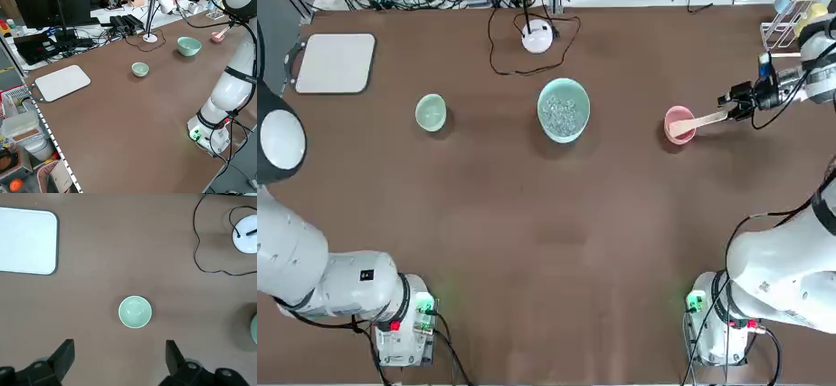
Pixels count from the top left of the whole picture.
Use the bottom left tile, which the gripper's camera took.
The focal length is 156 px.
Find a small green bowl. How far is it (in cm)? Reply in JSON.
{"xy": [135, 311], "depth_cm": 61.6}
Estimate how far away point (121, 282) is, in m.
0.616
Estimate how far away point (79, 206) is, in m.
0.591
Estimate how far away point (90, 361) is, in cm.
65.0
